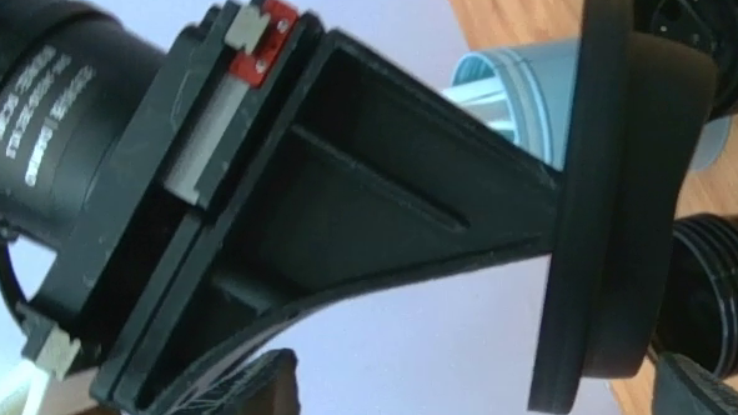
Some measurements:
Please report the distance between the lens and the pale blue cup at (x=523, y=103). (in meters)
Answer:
approximately 0.473 m
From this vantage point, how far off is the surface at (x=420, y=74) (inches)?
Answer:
approximately 34.3 in
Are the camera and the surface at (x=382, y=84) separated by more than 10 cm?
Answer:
yes
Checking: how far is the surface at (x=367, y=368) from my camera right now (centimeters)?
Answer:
approximately 72.5 cm
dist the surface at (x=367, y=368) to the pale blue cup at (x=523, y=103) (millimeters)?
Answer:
approximately 337 mm
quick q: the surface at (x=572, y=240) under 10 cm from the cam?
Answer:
no
